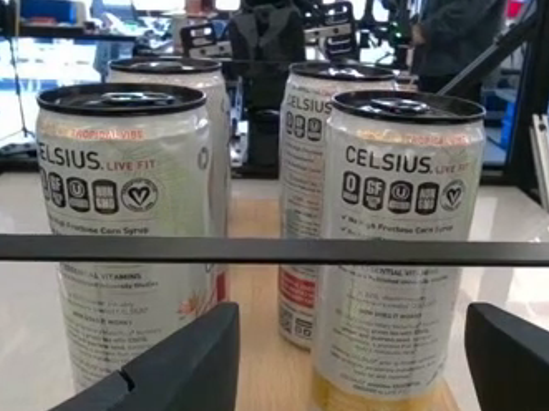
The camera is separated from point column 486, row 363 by 92 mm.
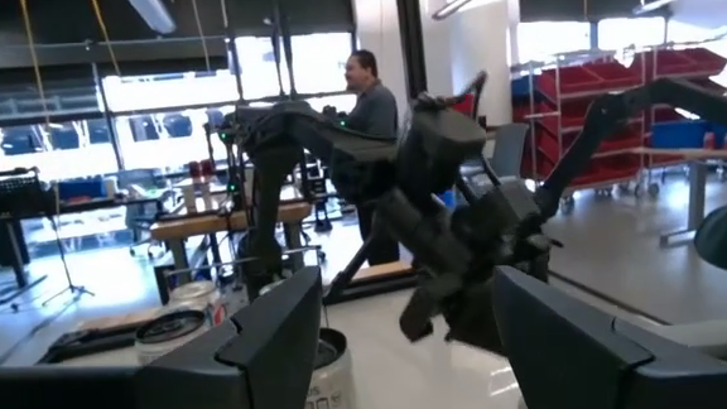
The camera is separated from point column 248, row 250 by 724 mm.
